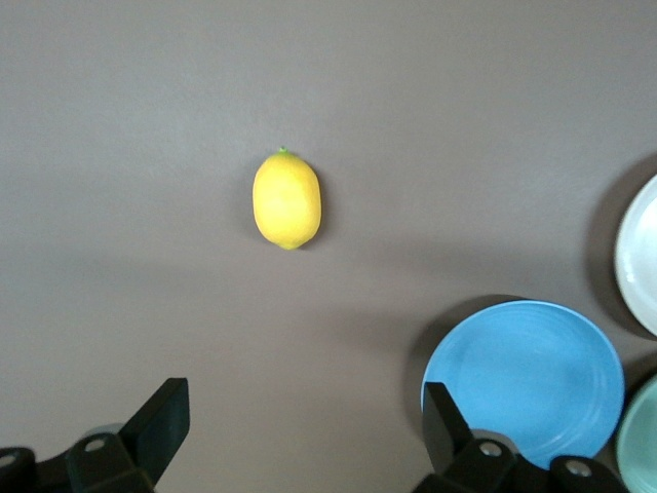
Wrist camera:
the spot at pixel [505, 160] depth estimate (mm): 384
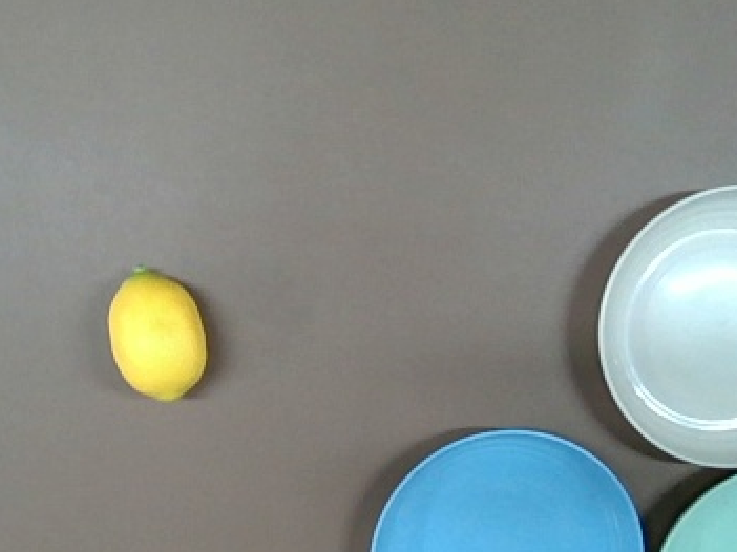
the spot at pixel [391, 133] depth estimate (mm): 591
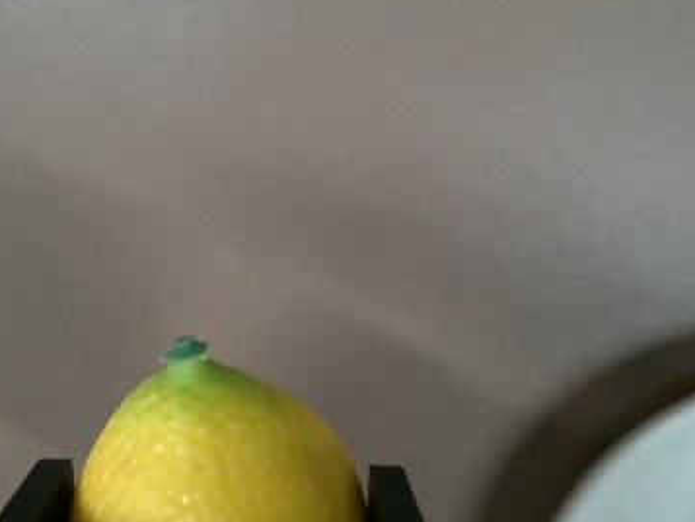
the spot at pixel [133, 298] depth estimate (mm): 253
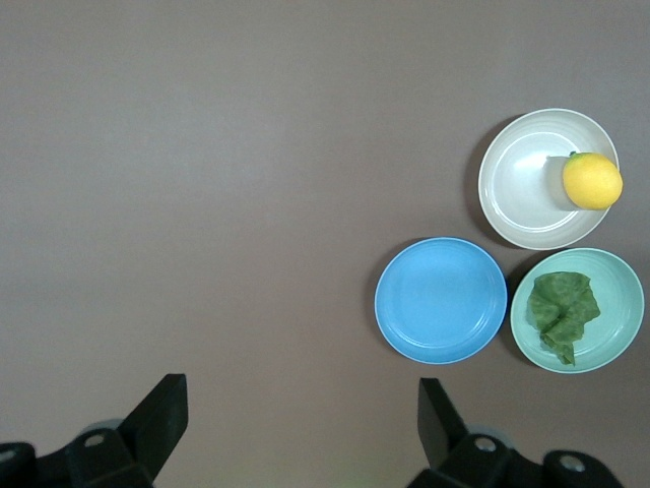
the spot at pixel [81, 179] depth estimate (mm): 593
